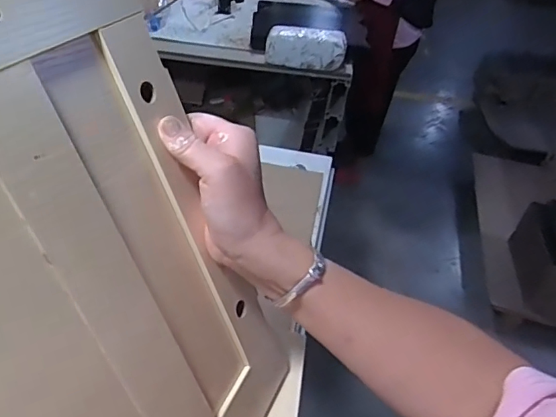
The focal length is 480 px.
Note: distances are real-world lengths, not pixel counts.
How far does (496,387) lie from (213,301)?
0.198 meters

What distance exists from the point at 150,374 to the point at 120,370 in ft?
0.090

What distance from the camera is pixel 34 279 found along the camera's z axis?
0.234m

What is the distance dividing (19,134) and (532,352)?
258.5 centimetres

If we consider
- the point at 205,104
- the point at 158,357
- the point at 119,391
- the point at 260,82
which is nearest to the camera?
the point at 119,391

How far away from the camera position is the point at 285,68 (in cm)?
171.8

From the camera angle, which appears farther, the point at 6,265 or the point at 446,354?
the point at 446,354

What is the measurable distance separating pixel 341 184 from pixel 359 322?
245.0cm

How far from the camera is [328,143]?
2.025 meters

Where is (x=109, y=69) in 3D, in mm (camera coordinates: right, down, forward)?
(-108, -89, 290)

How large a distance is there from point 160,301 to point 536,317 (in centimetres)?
220.8

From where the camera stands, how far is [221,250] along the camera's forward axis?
1.106 feet

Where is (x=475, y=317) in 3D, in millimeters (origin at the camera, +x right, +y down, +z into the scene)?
(888, 512, 2410)

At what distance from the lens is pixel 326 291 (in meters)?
0.342

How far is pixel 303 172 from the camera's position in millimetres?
1239

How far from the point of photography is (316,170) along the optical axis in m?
1.224

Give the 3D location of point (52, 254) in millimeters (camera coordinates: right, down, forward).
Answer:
(-123, 25, 241)

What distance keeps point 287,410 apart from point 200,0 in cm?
220.9

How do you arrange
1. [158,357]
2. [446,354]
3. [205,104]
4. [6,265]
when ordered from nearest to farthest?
[6,265]
[158,357]
[446,354]
[205,104]

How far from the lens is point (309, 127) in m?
2.167

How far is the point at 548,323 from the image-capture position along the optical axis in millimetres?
2267

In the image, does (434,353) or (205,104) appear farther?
(205,104)

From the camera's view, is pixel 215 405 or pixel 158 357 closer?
pixel 158 357
